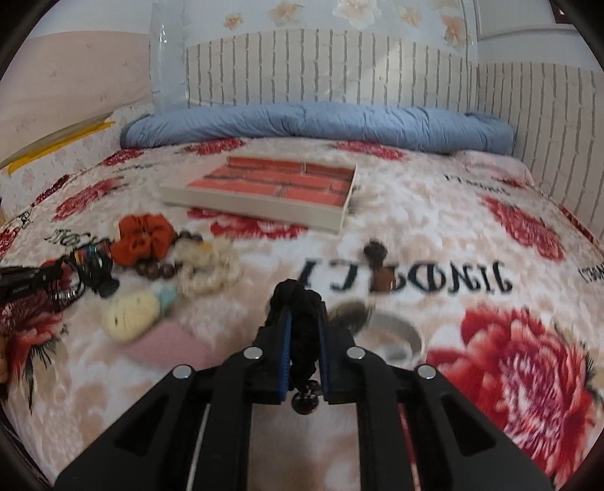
The surface at (131, 275) lies at roughly 8.8 inches from the camera.
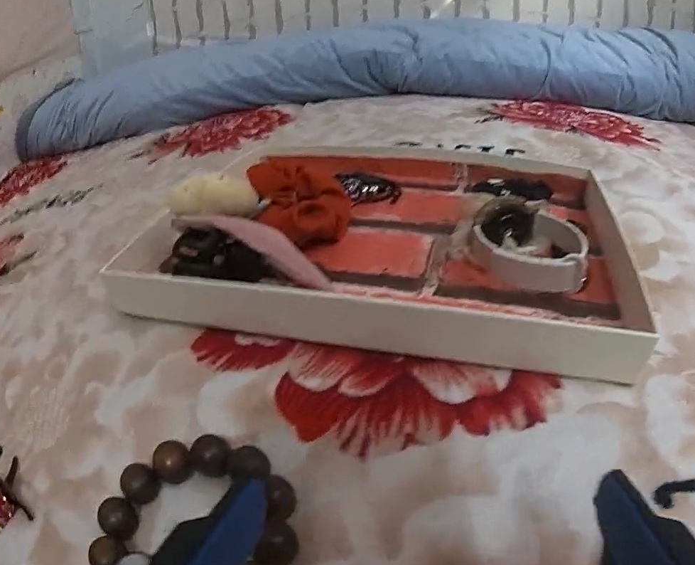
The surface at (639, 354) lies at roughly 6.8 inches from the camera.
